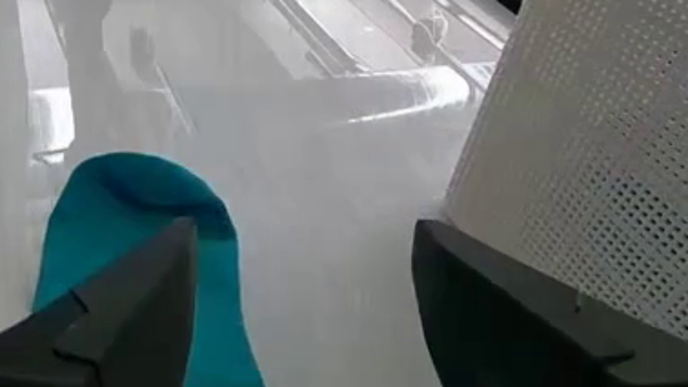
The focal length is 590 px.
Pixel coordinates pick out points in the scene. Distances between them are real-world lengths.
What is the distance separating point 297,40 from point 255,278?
0.226 meters

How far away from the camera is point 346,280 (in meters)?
0.274

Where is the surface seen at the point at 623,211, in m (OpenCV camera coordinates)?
(0.106, 0.006, 0.248)

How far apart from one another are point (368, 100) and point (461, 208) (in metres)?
0.107

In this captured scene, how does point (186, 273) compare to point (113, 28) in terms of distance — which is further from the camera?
point (113, 28)

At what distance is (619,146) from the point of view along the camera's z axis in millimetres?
243

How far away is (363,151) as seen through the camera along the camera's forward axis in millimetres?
351

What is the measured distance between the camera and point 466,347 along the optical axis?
0.088 metres

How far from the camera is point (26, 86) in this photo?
0.300 metres

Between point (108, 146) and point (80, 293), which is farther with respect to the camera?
point (108, 146)

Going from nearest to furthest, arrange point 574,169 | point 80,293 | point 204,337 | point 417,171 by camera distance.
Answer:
point 80,293
point 204,337
point 574,169
point 417,171

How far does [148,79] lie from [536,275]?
0.992 ft

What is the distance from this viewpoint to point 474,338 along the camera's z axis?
86mm

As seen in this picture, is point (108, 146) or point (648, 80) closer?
point (648, 80)

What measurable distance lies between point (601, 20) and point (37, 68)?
0.935ft

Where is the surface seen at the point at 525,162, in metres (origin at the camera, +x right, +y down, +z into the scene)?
(0.081, -0.015, 0.285)

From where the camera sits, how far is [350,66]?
42.2 centimetres

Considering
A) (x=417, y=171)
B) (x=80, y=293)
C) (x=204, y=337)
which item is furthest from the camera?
(x=417, y=171)

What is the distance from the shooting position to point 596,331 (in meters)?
0.069

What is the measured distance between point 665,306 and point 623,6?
0.369 feet

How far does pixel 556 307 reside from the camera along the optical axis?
7.4 centimetres

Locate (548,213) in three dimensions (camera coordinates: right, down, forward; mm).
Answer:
(89, 8, 280)

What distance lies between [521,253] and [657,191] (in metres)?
0.076
